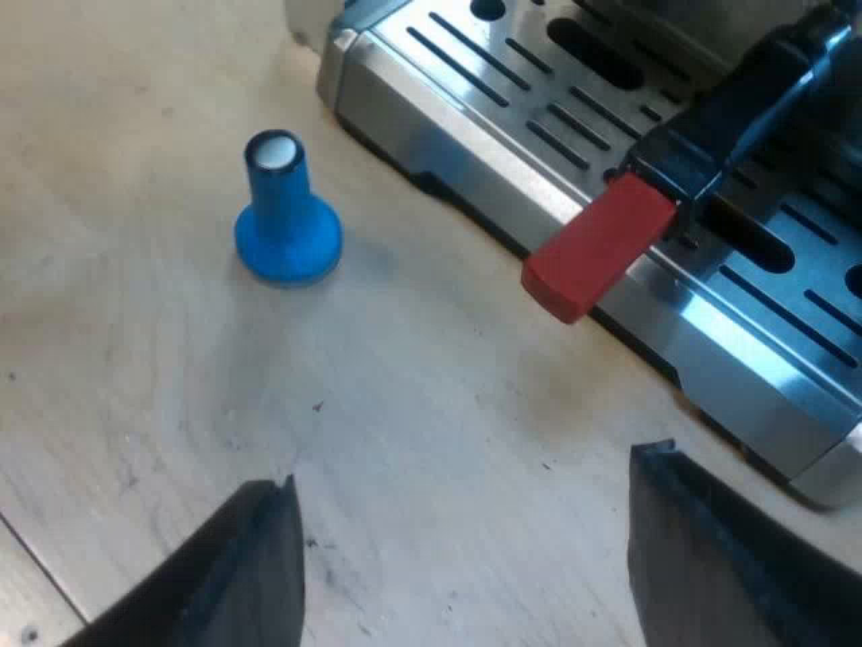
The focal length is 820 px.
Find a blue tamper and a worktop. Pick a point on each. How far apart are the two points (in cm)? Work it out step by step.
Blue tamper: pixel (286, 216), depth ≈ 36.5 cm
Worktop: pixel (404, 405), depth ≈ 37.1 cm
Gap in the image plane ≈ 9.9 cm
Depth gap = 37.1 - 36.5 = 0.6 cm
Straight-line distance = sqrt(gap in the image plane^2 + depth gap^2) = sqrt(9.9^2 + 0.6^2) = 9.9 cm
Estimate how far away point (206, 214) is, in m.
0.411
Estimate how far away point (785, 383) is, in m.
0.329
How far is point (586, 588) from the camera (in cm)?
33.9
